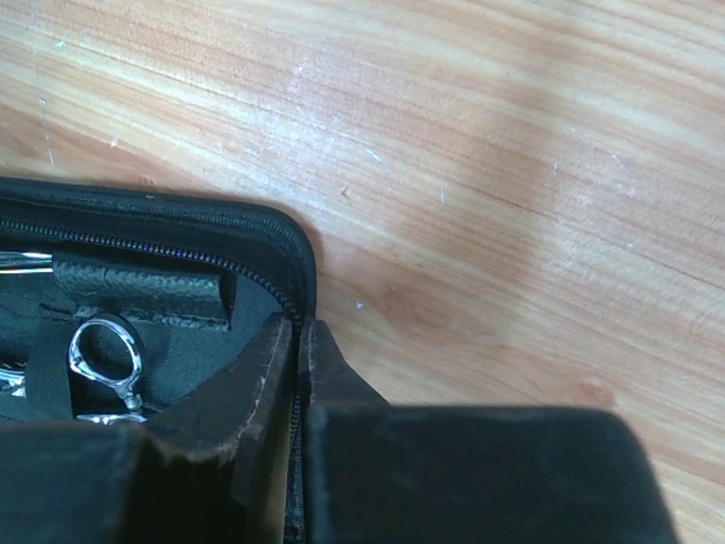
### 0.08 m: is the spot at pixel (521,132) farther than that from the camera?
Yep.

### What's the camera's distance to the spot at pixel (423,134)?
Close to 13.0 cm.

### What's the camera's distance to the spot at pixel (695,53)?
Looks like 11.2 cm.

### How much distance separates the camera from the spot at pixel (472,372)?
About 14.7 cm.

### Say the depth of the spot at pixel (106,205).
Approximately 15.2 cm.

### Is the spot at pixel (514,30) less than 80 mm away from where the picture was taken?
Nope.

